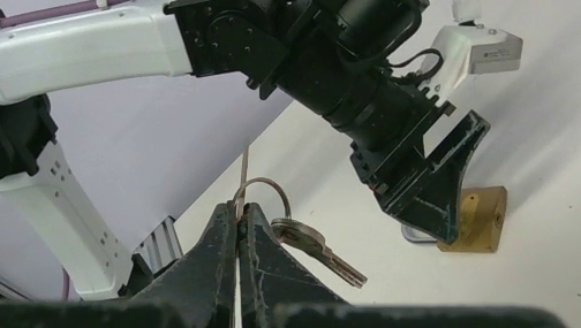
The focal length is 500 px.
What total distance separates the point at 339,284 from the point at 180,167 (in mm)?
461

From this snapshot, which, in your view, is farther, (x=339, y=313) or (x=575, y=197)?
(x=575, y=197)

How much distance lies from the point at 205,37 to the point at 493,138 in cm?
33.8

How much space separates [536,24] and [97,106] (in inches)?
25.67

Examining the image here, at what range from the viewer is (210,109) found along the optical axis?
88.9cm

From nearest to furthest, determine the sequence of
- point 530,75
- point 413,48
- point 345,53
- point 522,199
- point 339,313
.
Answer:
1. point 339,313
2. point 345,53
3. point 522,199
4. point 530,75
5. point 413,48

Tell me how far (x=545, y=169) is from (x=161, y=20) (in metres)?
0.365

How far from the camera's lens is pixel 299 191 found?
70.8 centimetres

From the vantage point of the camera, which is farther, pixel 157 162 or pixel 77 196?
pixel 157 162

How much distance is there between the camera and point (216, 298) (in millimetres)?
78

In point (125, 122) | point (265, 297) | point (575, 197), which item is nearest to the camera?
point (265, 297)

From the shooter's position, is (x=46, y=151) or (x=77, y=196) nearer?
(x=46, y=151)

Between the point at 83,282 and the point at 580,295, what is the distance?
1.534 ft

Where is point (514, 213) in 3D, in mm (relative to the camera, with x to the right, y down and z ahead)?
(200, 44, 468)

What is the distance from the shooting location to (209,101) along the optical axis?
0.884 meters

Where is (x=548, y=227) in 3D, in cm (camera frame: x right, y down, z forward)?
(21.5, 5.3, 43.9)

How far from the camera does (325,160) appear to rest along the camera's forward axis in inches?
28.17

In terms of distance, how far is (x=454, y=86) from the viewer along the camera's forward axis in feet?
1.248

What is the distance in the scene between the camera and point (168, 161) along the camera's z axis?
0.898 m

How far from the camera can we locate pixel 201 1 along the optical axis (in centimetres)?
33.6

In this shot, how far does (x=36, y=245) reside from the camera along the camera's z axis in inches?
33.67

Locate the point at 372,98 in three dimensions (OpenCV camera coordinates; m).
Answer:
(0.060, -0.049, 0.378)

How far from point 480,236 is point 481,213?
2.3cm
